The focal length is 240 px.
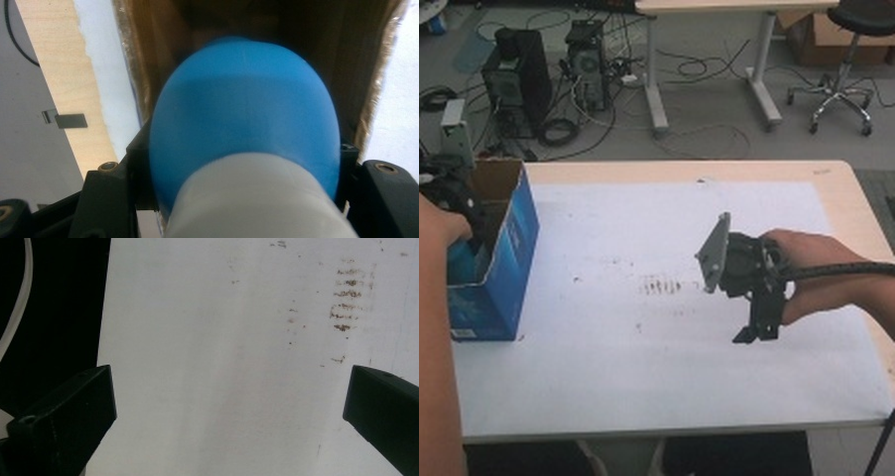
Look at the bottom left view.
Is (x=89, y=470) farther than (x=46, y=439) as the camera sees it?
Yes

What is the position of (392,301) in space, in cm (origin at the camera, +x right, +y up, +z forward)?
(18.6, 5.6, 24.3)

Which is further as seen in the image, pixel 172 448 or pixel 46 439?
pixel 172 448

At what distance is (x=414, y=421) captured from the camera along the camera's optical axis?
0.07m

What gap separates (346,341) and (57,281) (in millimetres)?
304

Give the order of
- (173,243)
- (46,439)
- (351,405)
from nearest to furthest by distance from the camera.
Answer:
(46,439) → (351,405) → (173,243)

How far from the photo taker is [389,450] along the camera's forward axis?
7.6cm

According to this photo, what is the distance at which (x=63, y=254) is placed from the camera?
9.43 inches

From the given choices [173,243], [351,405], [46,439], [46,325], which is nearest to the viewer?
[46,439]

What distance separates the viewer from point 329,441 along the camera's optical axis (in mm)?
249

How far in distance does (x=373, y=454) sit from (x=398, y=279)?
0.601ft

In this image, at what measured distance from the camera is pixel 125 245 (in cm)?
22.2

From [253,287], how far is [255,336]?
0.05 meters

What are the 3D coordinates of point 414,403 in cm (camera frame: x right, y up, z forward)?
(5.8, -1.3, 6.8)

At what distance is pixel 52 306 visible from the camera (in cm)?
24.4

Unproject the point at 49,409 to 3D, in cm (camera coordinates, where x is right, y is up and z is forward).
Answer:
(-4.1, -1.4, 6.0)

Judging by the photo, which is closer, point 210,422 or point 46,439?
point 46,439

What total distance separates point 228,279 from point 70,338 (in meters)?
0.18

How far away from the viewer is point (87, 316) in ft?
0.80

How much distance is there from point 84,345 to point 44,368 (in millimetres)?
53

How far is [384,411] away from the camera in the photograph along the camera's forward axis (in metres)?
0.08

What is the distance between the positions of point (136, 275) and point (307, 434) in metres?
0.23

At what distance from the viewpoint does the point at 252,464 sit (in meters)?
0.24
